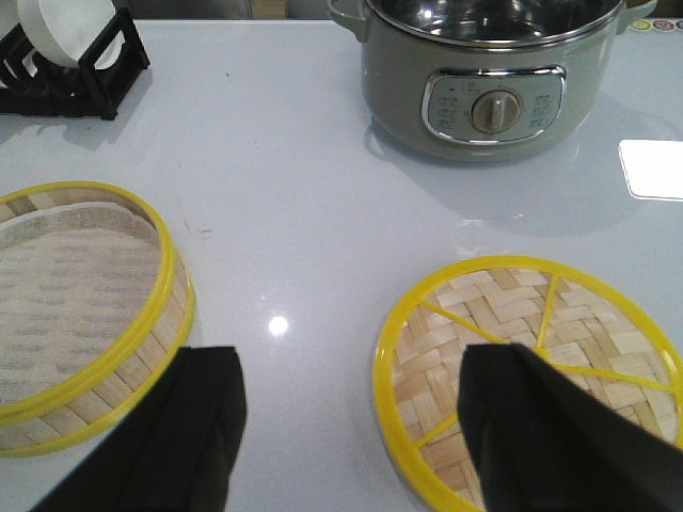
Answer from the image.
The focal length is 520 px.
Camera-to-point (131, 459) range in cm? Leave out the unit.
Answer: 7.5
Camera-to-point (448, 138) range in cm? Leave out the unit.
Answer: 48.7
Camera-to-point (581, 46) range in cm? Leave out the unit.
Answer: 43.4
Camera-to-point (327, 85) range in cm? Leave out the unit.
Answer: 64.5
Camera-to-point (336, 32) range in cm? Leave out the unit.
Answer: 72.0
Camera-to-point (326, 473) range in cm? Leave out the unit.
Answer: 36.1
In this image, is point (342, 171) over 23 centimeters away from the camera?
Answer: yes
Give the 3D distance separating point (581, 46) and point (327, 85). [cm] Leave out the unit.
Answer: 30.1
